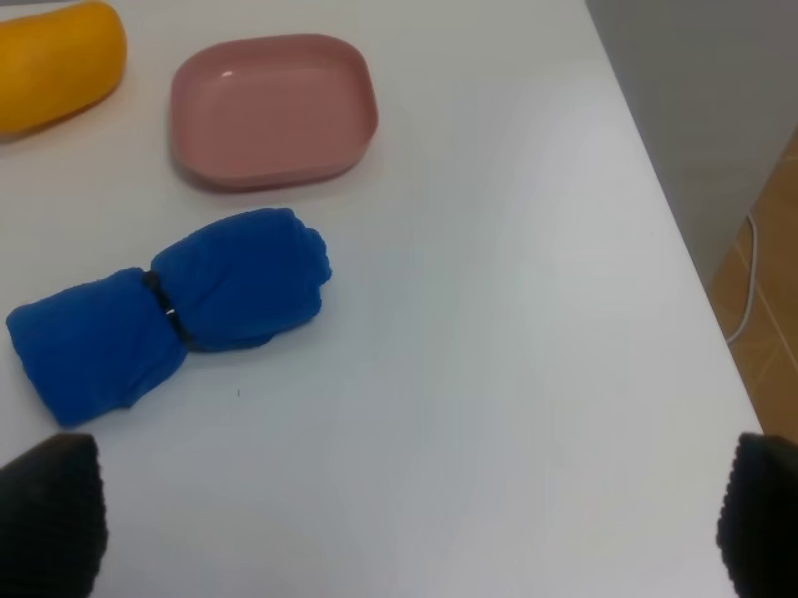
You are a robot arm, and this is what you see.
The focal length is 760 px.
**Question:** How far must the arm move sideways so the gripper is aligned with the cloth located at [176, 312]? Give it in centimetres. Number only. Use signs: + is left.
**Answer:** 11.0

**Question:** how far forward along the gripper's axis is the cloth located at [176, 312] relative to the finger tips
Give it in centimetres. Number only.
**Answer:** 26.1

